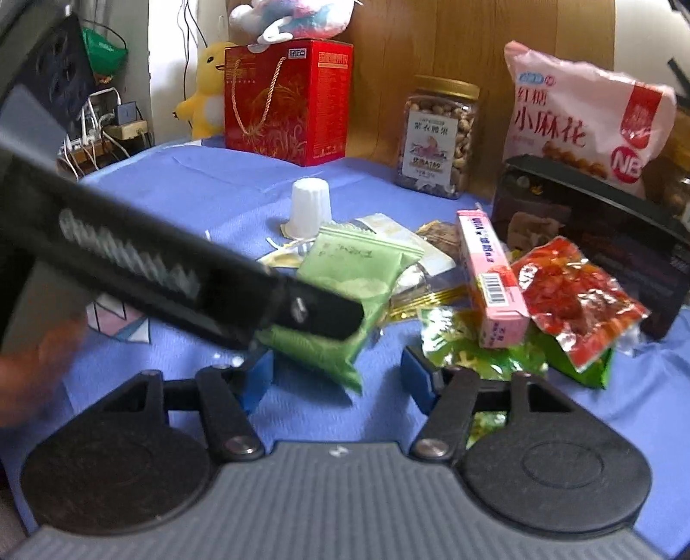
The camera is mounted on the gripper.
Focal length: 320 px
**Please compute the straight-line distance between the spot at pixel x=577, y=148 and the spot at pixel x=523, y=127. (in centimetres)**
The distance is about 7.4 centimetres.

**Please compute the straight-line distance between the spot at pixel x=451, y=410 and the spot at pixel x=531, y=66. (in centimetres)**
The distance is about 41.0 centimetres.

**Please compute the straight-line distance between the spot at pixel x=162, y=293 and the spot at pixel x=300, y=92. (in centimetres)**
The distance is about 43.0 centimetres.

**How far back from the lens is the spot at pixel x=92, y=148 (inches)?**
Close to 23.1 inches.

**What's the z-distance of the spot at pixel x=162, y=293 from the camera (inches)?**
Roughly 2.3 inches from the viewpoint.

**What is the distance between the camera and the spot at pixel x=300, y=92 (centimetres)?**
It's roughly 39.9 centimetres from the lens.

